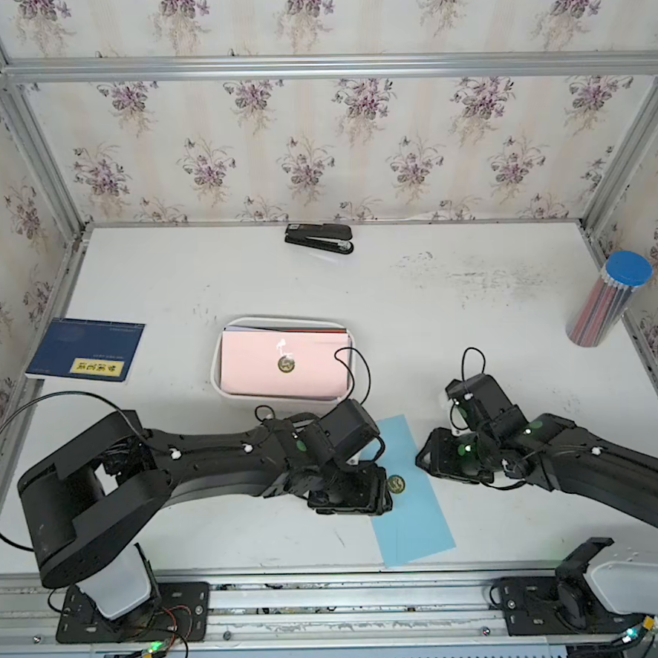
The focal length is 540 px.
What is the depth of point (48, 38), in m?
0.937
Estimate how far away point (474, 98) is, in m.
1.060
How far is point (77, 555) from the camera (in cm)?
42.6
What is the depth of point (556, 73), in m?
1.016
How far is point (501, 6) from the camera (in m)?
0.921
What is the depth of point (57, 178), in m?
1.143
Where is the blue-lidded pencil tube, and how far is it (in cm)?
(624, 272), 89.2 cm
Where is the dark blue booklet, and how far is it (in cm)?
(72, 347), 103.1 cm
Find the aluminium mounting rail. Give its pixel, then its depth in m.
(356, 647), 0.728 m
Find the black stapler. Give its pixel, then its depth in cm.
(336, 237), 118.6 cm
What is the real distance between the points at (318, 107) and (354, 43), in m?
0.139
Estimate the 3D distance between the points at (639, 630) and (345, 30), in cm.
100.0
